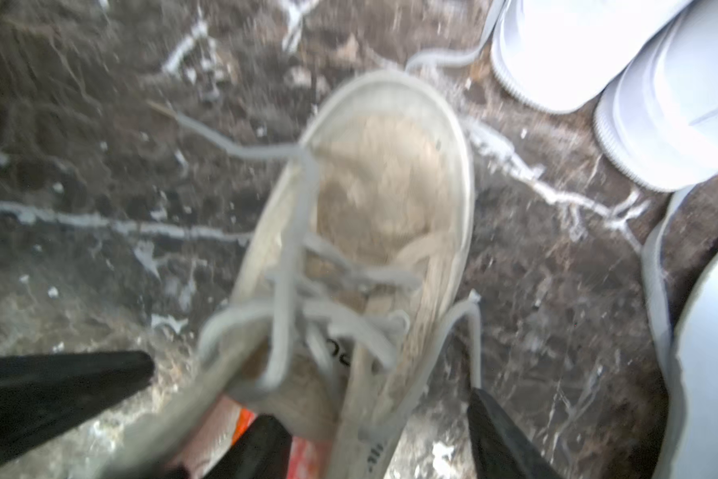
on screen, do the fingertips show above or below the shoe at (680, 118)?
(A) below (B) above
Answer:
(A)
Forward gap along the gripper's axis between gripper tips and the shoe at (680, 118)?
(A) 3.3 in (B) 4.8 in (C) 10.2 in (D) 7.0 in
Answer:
(A)
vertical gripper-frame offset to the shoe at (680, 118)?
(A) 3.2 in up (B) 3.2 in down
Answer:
(A)
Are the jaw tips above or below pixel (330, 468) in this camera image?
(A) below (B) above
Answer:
(B)
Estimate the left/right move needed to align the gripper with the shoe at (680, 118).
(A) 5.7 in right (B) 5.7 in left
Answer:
(A)
